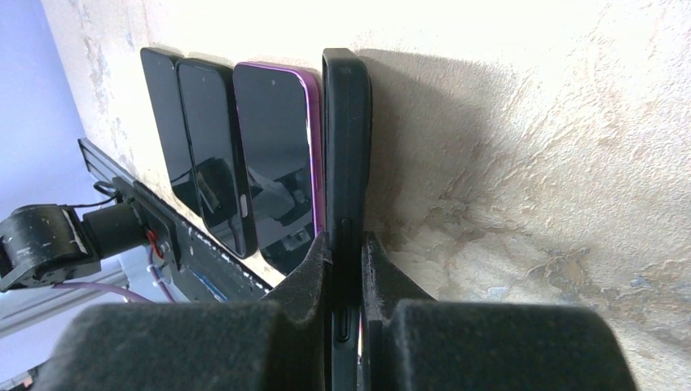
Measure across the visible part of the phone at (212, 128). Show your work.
True span ≈ 15.1 cm
Endpoints: (202, 60), (231, 250)
Span in the image = √((231 − 202)² + (250 − 60)²) = 192 px
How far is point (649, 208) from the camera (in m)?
0.103
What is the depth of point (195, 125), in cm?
27.2
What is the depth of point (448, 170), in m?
0.146
